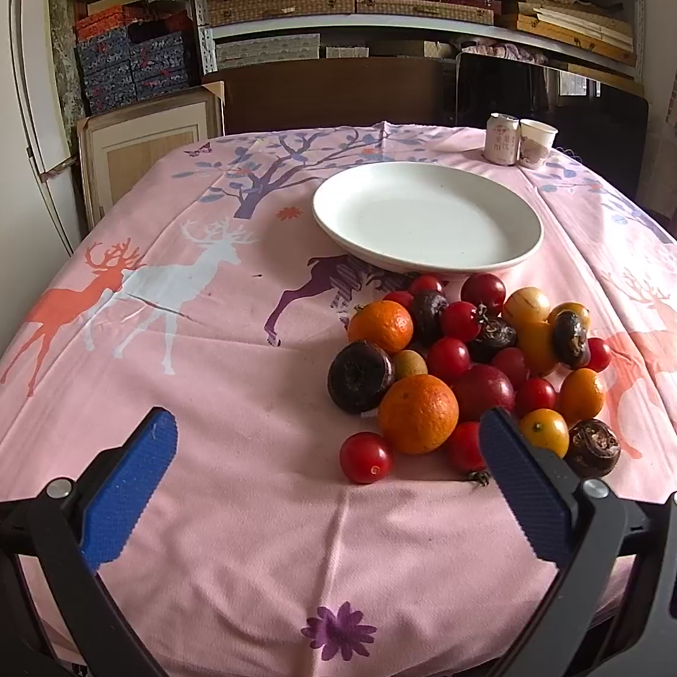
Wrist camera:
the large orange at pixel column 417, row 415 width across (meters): 0.045
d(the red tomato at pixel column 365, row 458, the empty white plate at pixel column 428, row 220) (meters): 0.308
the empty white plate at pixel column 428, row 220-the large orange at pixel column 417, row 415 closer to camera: large orange
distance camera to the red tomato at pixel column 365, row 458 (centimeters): 18.3
